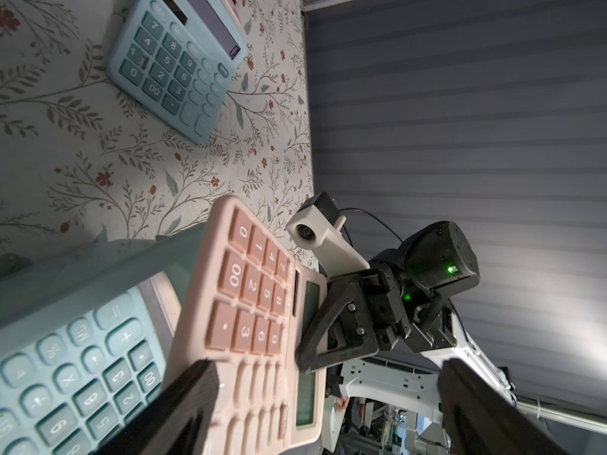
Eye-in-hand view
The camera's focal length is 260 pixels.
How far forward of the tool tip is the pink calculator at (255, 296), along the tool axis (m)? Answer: 0.039
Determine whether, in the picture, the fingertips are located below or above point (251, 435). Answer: above
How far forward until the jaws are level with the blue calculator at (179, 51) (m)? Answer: 0.269
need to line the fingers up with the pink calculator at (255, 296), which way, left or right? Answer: left
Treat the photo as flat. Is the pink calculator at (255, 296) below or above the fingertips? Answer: above
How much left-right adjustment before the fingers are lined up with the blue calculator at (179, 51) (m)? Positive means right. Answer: -0.158
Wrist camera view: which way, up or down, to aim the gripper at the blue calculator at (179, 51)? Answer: up
